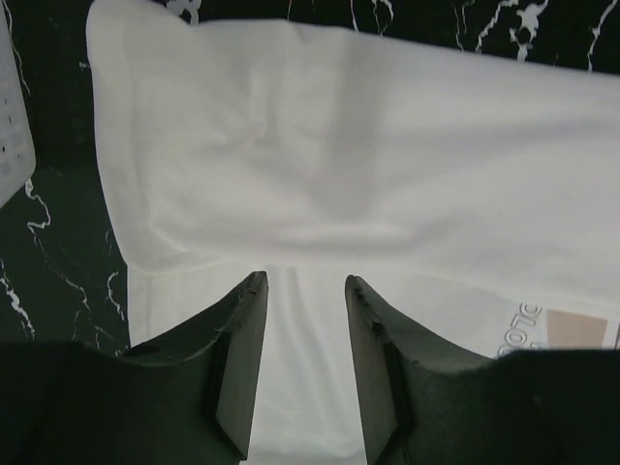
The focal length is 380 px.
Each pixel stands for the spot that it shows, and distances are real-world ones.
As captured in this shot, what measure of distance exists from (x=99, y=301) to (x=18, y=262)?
0.058 metres

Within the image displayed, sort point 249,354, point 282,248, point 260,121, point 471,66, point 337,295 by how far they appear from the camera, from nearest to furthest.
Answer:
point 249,354 < point 471,66 < point 260,121 < point 282,248 < point 337,295

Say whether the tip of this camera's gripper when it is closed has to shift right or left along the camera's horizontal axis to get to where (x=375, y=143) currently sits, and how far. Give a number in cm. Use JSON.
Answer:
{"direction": "right", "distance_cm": 3.4}

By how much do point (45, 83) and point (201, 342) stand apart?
19.4cm

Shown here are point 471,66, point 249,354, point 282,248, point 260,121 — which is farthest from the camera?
point 282,248

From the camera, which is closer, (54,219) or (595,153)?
(595,153)

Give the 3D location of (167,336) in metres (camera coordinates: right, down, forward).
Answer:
(-0.033, 0.023, 0.085)

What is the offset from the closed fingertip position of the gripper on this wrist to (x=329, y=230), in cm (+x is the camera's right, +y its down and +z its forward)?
(1.2, -2.3, 6.6)

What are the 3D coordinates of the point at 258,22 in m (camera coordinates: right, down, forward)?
(-0.025, -0.099, 0.173)

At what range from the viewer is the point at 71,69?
19.2 centimetres

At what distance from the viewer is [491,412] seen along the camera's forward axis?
0.126 ft

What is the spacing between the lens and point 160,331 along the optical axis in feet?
0.866

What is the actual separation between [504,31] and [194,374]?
184 mm

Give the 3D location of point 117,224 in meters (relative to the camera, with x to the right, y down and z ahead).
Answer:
(-0.106, -0.006, 0.205)

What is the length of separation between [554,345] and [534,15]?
18.8 centimetres

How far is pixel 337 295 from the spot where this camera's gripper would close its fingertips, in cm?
9.0

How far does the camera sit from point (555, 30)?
0.530ft

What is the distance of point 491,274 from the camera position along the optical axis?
0.705 feet

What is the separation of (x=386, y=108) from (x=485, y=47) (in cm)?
5.0

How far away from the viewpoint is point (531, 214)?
0.197 metres

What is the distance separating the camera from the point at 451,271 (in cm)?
21.8

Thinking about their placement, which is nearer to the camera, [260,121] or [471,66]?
[471,66]

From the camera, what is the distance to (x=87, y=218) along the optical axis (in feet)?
0.758

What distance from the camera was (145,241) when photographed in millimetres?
215

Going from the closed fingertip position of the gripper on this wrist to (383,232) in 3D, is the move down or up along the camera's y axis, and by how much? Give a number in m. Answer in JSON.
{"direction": "up", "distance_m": 0.022}

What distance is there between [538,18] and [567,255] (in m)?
0.121

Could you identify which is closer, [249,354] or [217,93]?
[249,354]
